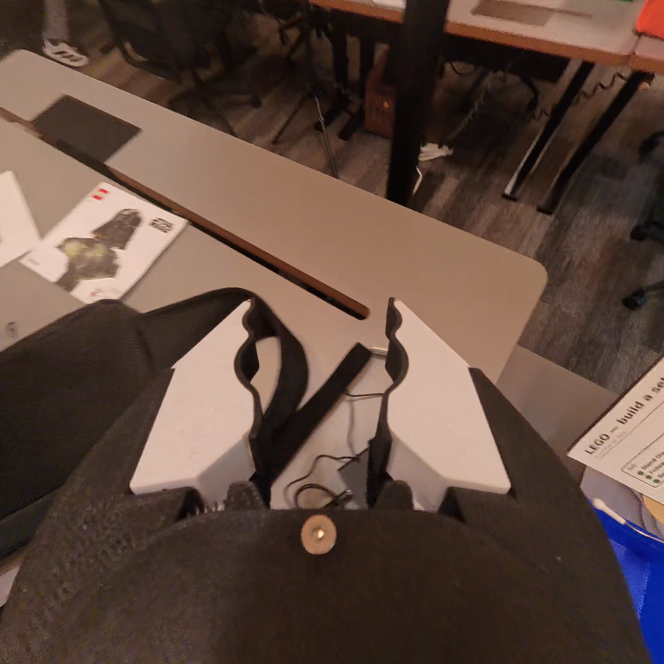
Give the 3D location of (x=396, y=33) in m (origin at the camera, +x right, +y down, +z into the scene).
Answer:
(0.264, -1.239, 1.233)

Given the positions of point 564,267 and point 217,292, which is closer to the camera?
point 217,292

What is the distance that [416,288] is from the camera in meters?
0.367

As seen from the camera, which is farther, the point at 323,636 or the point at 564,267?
the point at 564,267

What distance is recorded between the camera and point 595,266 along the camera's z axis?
1.414m

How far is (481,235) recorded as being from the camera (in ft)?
5.013

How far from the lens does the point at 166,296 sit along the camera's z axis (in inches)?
15.48

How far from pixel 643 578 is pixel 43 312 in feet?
2.865

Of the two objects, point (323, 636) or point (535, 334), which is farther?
point (535, 334)

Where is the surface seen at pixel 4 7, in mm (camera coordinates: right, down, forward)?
(-2303, -2275, 1991)

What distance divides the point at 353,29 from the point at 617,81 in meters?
1.681

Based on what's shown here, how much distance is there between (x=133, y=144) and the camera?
1.689 feet

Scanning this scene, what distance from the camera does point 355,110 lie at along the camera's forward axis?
1.939 meters

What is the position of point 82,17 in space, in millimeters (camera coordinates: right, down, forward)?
(-2412, -3034, 2769)

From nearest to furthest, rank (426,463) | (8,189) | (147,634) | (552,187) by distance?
(147,634), (426,463), (8,189), (552,187)

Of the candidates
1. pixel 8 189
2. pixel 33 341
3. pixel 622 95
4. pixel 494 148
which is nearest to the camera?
pixel 33 341

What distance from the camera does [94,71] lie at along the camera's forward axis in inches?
96.00

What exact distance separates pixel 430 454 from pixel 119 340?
320 millimetres

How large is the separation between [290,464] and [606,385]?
1454 millimetres

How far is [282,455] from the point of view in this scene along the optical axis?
296 millimetres

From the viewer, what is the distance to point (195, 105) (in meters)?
2.093

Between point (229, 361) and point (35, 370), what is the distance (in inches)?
12.32

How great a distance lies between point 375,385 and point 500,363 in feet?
0.447
